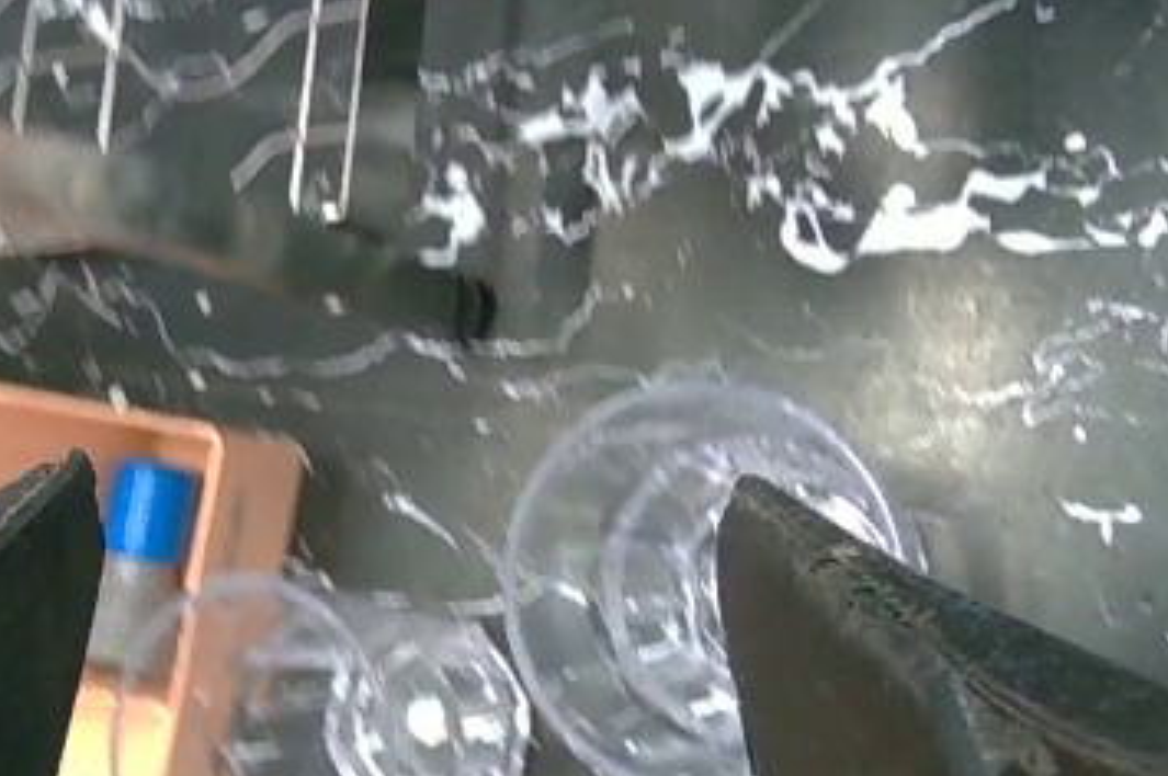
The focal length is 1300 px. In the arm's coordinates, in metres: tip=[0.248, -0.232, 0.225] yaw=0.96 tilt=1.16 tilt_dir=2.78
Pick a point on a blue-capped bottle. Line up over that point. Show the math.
Blue-capped bottle: pixel (152, 511)
Where the gripper would land: (818, 580)
Offset right in the picture: about -0.202 m
Offset up in the picture: about 0.025 m
Picture right, in the arm's axes = (cos(yaw), sin(yaw)) = (cos(0.96), sin(0.96)) = (0.574, 0.819)
Picture up, in the arm's axes = (-sin(yaw), cos(yaw)) = (-0.819, 0.574)
Move = offset right * picture right + offset up * picture up = -0.202 * (0.574, 0.819) + 0.025 * (-0.819, 0.574) = (-0.136, -0.151) m
Goal = tip + move = (0.248, -0.232) + (-0.136, -0.151) = (0.112, -0.383) m
Length of the move = sqrt((-0.136)^2 + (-0.151)^2) = 0.203 m
Lined up to begin with (within 0.02 m)? 0.203 >= 0.02, so no
